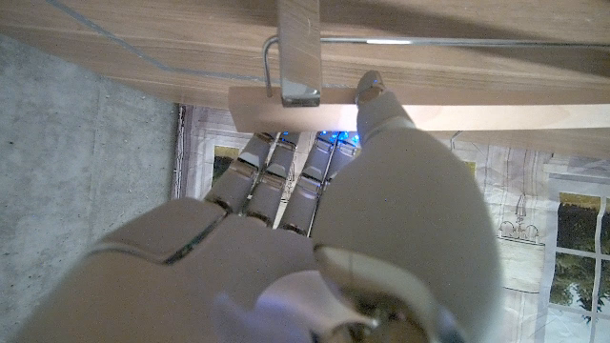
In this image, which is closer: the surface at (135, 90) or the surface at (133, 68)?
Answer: The surface at (133, 68).
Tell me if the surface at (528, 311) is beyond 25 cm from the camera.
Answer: Yep.
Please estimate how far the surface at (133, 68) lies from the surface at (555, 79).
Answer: 58.6 cm.
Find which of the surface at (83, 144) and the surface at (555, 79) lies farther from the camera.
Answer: The surface at (83, 144).
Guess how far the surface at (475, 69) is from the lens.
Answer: 21.2 cm.
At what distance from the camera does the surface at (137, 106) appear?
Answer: 55.4 cm.
